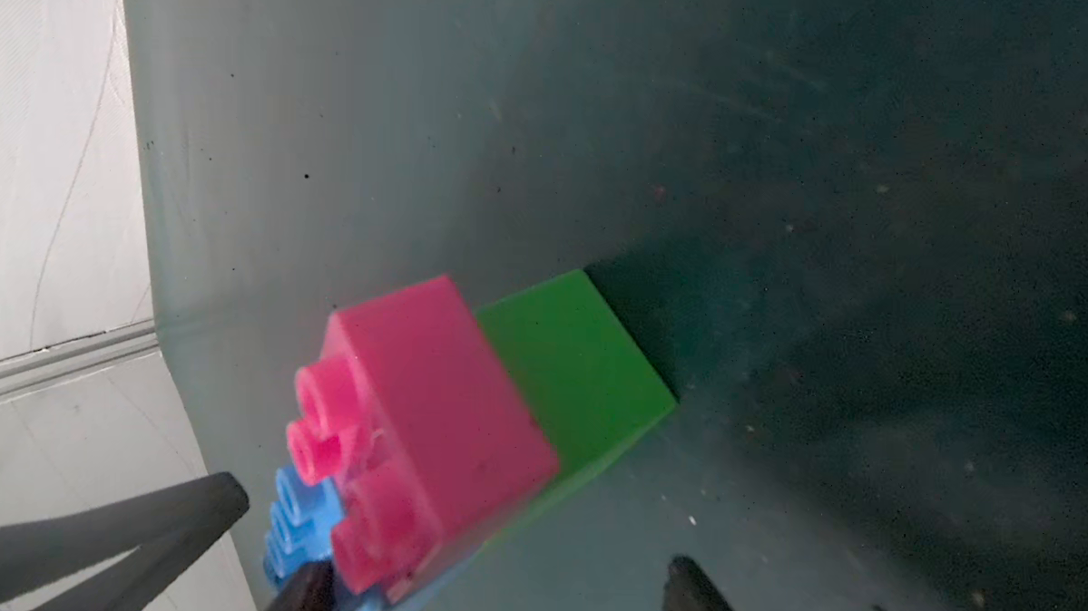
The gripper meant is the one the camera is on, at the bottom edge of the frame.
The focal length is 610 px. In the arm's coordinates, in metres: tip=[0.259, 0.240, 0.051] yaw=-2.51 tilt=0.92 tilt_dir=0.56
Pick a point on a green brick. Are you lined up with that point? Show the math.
Green brick: at (582, 373)
Going straight down, the gripper lands at: (673, 468)
Error right in the picture ≈ -0.013 m
Error up in the picture ≈ 0.019 m
Picture right, in the arm's axes = (cos(yaw), sin(yaw)) = (cos(-2.51), sin(-2.51)) = (-0.807, -0.590)
Picture up, in the arm's axes = (-sin(yaw), cos(yaw)) = (0.590, -0.807)
Move = error right × picture right + error up × picture up = -0.013 × (-0.807, -0.590) + 0.019 × (0.590, -0.807) = (0.022, -0.008) m
Goal = tip + move = (0.259, 0.240) + (0.022, -0.008) = (0.281, 0.232) m
Length of the move = √(0.022² + (-0.008)²) = 0.023 m
Lined up (within 0.02 m)? 0.023 ≥ 0.02, so no
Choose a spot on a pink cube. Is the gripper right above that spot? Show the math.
Pink cube: at (430, 445)
Going straight down, the gripper lands at: (673, 468)
Error right in the picture ≈ -0.008 m
Error up in the picture ≈ 0.026 m
Picture right, in the arm's axes = (cos(yaw), sin(yaw)) = (cos(-2.51), sin(-2.51)) = (-0.807, -0.590)
Picture up, in the arm's axes = (-sin(yaw), cos(yaw)) = (0.590, -0.807)
Move = error right × picture right + error up × picture up = -0.008 × (-0.807, -0.590) + 0.026 × (0.590, -0.807) = (0.022, -0.016) m
Goal = tip + move = (0.259, 0.240) + (0.022, -0.016) = (0.281, 0.224) m
Length of the move = √(0.022² + (-0.016)²) = 0.027 m
Lined up (within 0.02 m)? 0.027 ≥ 0.02, so no
